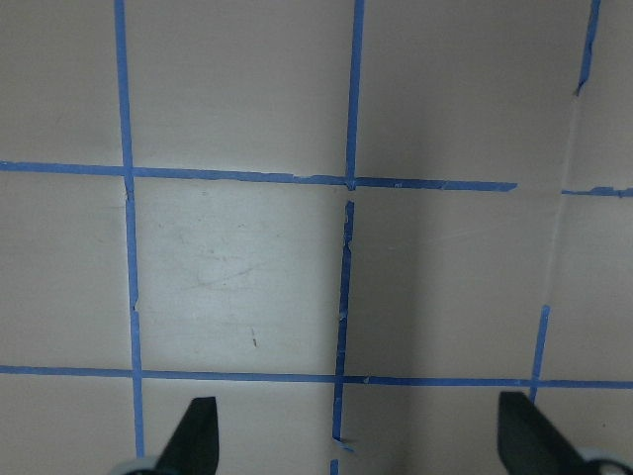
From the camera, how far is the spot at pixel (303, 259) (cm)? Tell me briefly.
About 52.1 cm from the camera.
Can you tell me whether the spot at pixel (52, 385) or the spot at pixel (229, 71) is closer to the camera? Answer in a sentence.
The closer one is the spot at pixel (229, 71).
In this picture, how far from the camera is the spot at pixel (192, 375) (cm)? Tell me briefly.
Maybe 54.8 cm.
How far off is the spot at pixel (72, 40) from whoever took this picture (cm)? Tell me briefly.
About 46.2 cm.
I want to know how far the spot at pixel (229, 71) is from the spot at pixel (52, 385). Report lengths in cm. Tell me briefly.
Roughly 42.2 cm.
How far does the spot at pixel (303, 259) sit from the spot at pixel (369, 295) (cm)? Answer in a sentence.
That's roughly 8.8 cm.
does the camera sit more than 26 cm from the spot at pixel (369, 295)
Yes.
